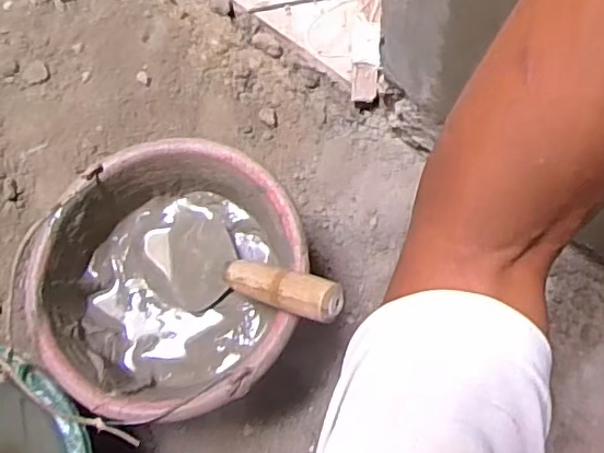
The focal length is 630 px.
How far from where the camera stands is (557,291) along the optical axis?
69.4cm

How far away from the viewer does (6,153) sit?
77.5 centimetres

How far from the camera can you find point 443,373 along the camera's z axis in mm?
243

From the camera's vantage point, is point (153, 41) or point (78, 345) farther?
point (153, 41)

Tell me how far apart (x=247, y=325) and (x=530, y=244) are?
38.4 cm

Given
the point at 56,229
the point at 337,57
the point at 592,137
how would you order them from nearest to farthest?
the point at 592,137 → the point at 56,229 → the point at 337,57

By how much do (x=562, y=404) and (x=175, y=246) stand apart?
0.432 m

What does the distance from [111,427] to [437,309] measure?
36.4 cm

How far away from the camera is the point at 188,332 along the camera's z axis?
60.4cm

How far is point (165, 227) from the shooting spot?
25.79 inches

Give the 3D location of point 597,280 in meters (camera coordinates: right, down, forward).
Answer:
(0.328, 0.060, 0.694)

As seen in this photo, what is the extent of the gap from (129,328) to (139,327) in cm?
1.1

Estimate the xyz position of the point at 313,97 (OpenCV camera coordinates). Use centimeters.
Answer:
(1.4, -16.0, 77.7)

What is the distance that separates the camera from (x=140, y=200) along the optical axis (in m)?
0.638

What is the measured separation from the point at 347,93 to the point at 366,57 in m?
0.048

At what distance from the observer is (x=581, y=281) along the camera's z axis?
694mm

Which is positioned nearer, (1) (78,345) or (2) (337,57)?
(1) (78,345)

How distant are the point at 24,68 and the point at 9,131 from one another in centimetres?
8.7

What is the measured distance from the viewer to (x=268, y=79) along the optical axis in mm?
785

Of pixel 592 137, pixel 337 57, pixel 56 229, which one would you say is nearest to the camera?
pixel 592 137

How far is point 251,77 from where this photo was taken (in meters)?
0.785

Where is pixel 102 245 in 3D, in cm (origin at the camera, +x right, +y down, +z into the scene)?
(-20.3, 1.9, 63.7)

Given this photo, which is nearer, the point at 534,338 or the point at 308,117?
the point at 534,338
